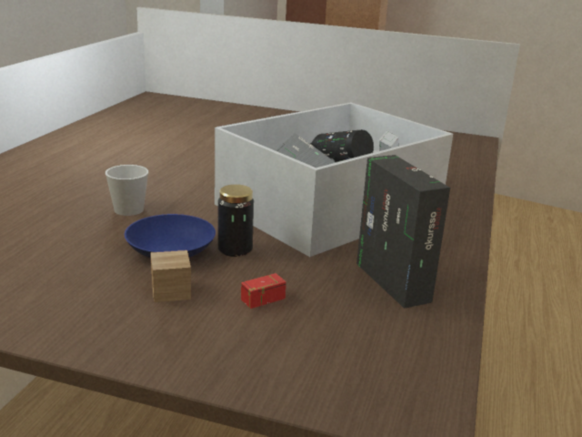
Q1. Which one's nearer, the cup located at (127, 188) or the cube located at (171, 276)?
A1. The cube

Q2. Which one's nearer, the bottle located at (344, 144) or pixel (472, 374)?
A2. Pixel (472, 374)

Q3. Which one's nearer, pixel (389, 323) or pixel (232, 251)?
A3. Pixel (389, 323)

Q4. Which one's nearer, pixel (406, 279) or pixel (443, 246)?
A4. Pixel (406, 279)

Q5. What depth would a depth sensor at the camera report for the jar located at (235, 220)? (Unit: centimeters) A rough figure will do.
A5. 118 cm

